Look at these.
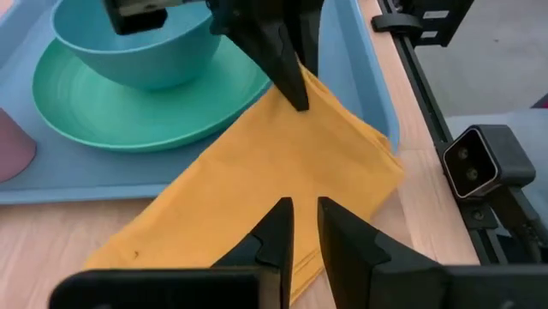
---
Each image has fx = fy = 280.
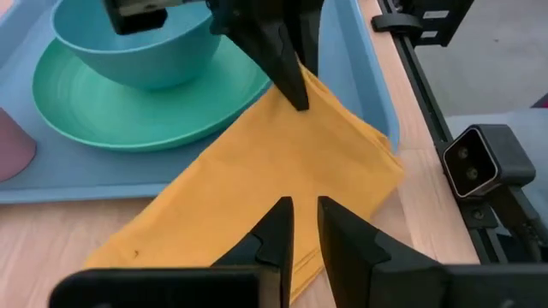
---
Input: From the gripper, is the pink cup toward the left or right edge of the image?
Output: left
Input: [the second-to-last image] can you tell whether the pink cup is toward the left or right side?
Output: left
